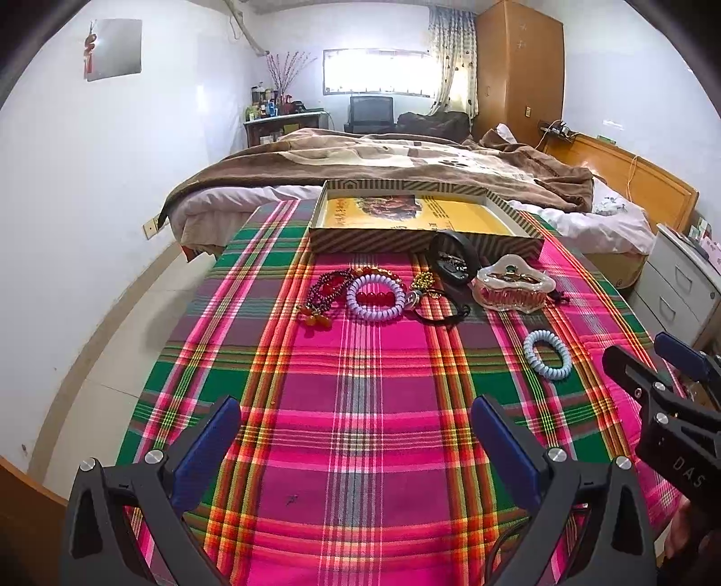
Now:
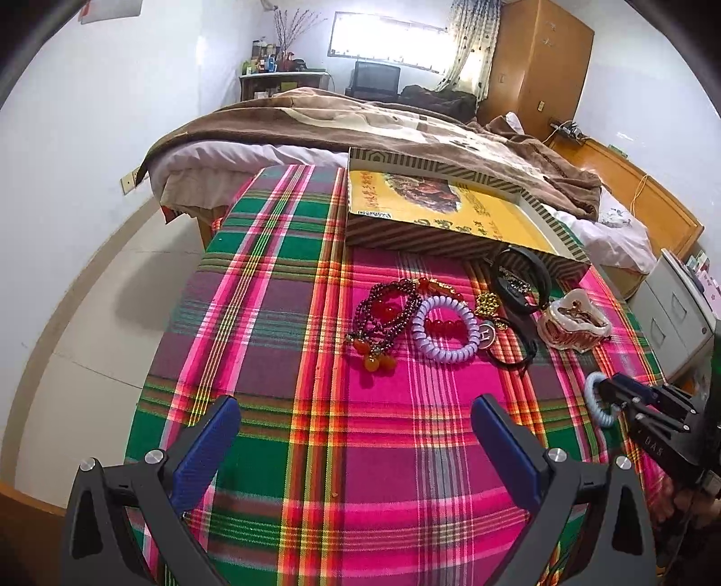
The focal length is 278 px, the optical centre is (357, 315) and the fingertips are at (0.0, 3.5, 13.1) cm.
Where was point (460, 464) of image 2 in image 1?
[375, 390]
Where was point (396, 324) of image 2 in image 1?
[332, 295]
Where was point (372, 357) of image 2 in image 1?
[311, 317]
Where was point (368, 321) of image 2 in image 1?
[315, 297]
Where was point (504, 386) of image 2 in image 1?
[428, 337]
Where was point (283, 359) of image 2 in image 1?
[255, 324]
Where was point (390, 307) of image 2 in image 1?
[334, 287]
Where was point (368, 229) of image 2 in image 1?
[326, 238]
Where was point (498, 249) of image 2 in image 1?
[432, 236]
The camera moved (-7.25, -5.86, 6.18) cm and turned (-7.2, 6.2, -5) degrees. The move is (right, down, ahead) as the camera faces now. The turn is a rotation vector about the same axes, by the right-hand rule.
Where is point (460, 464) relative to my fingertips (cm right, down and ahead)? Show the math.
In image 1: (375, 390)
Lens distortion: too large to triangulate
Depth by eye ≈ 13.8 cm
Right of the camera ≈ 6.1 cm
Down from the camera ≈ 8.8 cm
From the fingertips = (right, down, depth) - fingertips = (6.1, 8.8, 13.8) - (0.0, 3.5, 13.1) = (6.1, 5.3, 0.7) cm
Would closing now pinch that exact spot? no
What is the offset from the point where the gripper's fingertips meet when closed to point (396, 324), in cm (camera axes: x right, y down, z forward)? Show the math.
In image 1: (332, 295)
Lens distortion: small
Without the rotation = (332, 295) rotated by (7.2, -6.2, 5) degrees = (304, 255)
Disparity in x = 304 - 396 = -92 px
Pixels from centre = 304 - 357 = -53 px
Depth = (focal length × move right - pixels from centre × move ahead) / disparity = (278 × (-7.25) - (-53) × 6.18) / (-92) = (-2015.5 - (-327.54)) / (-92) = -1687.96 / (-92) = 18.3 cm
Right of the camera = (x - centre x) × depth / focal length = (396 - 357) × 18.3 / 278 = 2.6 cm
Down from the camera = (y - centre y) × depth / focal length = (324 - 315) × 18.3 / 278 = 0.6 cm
From the fingertips = (right, down, depth) - fingertips = (2.6, 0.6, 18.3) - (0.0, 3.5, 13.1) = (2.6, -2.9, 5.2) cm
Would closing now pinch that exact spot? no
